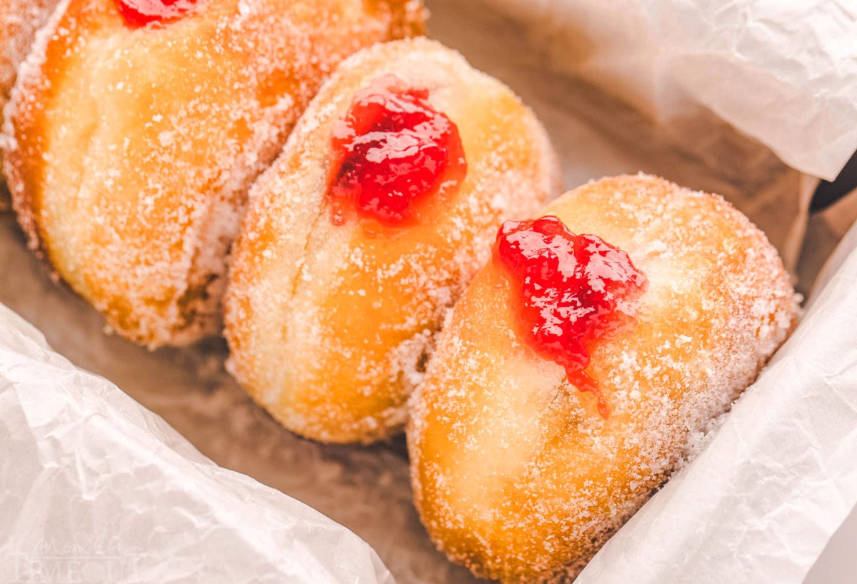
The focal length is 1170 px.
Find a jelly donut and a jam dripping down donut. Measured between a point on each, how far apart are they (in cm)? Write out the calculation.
Jelly donut: at (376, 234), depth ≈ 24.1 cm
Jam dripping down donut: at (568, 292), depth ≈ 22.3 cm
Offset in the image plane ≈ 3.9 cm
Depth offset = 24.1 - 22.3 = 1.8 cm
Straight-line distance = √(offset in the image plane² + depth offset²) = √(3.9² + 1.8²) = 4.3 cm
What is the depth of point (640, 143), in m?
0.31
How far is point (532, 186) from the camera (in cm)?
26.4
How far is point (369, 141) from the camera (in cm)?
23.9
